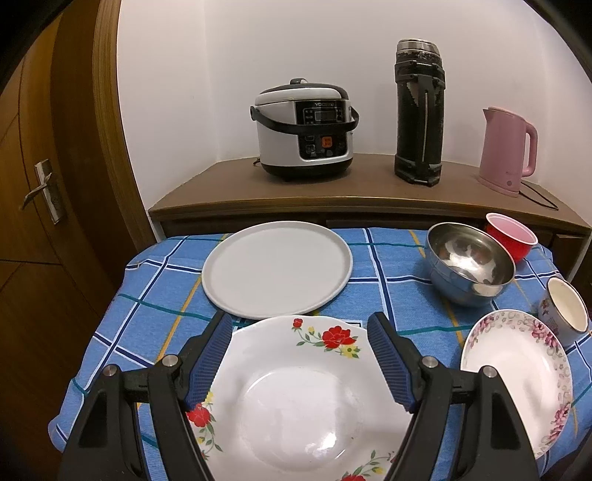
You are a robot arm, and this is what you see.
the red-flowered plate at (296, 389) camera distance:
6.5 inches
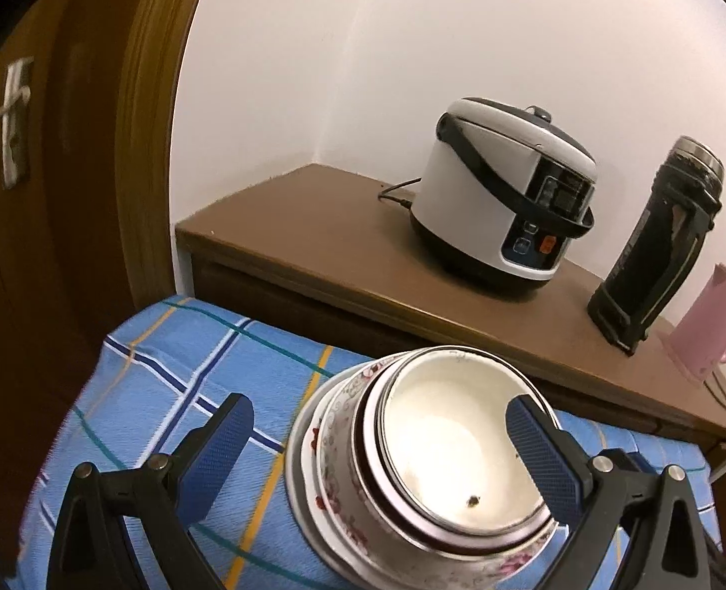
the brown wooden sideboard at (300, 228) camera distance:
13.5 inches
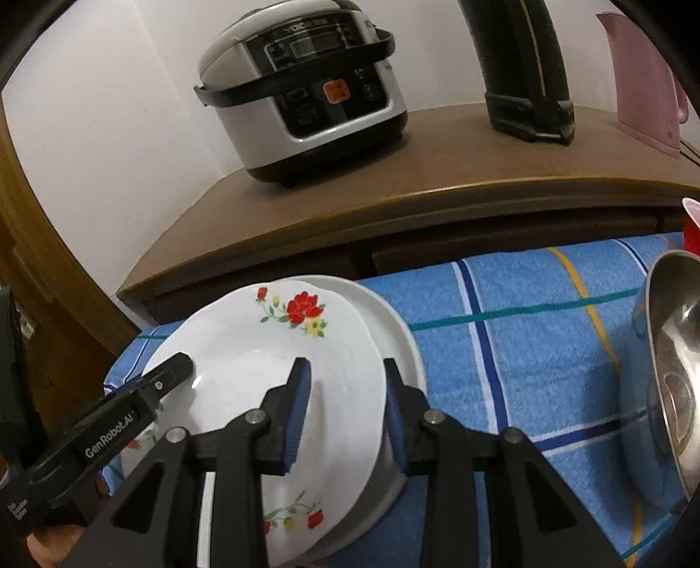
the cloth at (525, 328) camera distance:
4.7 inches
